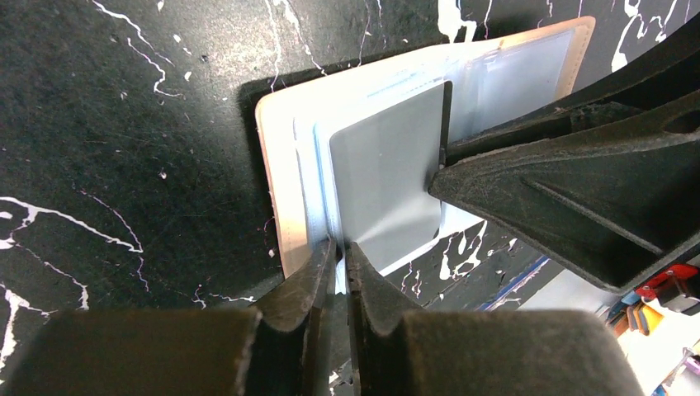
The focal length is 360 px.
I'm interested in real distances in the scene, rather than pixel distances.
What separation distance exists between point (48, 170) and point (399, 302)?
0.298 feet

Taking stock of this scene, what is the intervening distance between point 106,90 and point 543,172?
135 mm

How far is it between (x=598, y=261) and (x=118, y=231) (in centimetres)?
16.7

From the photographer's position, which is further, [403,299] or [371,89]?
[371,89]

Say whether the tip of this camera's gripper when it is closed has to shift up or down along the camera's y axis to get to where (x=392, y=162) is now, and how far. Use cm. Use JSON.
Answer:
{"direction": "up", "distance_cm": 3.3}

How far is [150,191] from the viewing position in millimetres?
103

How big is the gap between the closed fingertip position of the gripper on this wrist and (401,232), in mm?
32

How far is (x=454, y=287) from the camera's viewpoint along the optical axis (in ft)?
0.829

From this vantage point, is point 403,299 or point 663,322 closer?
point 403,299

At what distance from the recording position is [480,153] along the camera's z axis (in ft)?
0.488

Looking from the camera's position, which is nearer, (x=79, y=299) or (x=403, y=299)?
(x=403, y=299)

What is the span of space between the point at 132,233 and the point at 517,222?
138 mm

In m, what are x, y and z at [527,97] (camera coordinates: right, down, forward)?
(0.085, -0.048, 0.164)

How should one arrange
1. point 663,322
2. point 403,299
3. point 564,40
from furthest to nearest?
point 663,322, point 564,40, point 403,299

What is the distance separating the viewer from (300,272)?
0.334 feet

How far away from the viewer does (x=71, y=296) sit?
10.5 centimetres

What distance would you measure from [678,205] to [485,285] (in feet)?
0.596

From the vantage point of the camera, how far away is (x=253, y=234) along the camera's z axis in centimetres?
13.1

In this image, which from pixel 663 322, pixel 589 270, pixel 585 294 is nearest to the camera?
pixel 589 270

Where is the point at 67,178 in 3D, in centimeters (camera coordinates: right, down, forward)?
(-7.0, -0.6, 9.0)

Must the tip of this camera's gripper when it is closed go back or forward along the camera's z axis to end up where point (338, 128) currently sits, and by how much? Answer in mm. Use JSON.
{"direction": "back", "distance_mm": 31}

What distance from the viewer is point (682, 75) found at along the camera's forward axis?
0.115 m

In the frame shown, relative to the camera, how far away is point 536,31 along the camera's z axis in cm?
14.9

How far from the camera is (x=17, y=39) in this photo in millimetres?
73

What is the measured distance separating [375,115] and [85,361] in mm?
109

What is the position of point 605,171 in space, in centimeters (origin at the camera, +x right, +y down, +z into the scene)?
(8.7, -1.0, 11.7)

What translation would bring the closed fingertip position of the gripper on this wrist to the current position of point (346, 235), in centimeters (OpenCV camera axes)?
(0.3, -0.4, -0.5)
